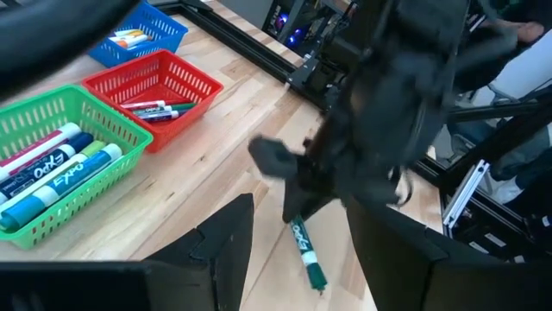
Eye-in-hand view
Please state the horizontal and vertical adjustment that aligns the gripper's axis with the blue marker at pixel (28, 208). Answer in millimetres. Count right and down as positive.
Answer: [-218, 62]
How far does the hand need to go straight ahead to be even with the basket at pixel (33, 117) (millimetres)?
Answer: 182
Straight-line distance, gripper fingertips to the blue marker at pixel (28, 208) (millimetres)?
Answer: 249
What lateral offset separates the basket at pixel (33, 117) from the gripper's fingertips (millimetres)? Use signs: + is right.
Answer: -261
